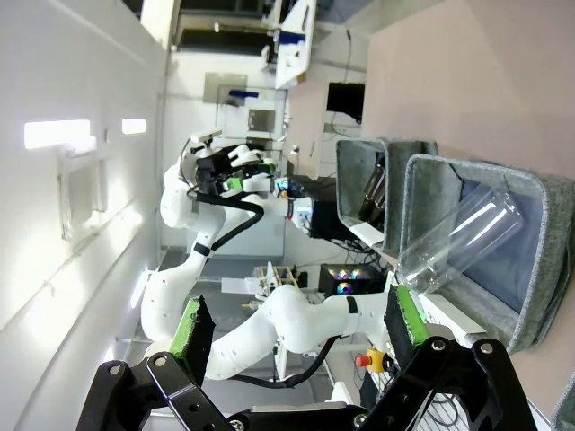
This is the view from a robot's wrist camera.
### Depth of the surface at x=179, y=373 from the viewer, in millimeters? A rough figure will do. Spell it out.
ninety-one millimetres

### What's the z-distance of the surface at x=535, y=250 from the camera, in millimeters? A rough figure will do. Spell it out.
three hundred forty-nine millimetres

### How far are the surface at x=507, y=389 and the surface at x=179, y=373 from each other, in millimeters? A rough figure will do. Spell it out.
one hundred millimetres

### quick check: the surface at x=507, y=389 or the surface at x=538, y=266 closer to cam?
the surface at x=507, y=389

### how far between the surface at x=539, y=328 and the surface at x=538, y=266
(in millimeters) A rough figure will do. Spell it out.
one hundred twenty-one millimetres

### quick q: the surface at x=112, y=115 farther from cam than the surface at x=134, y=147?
no

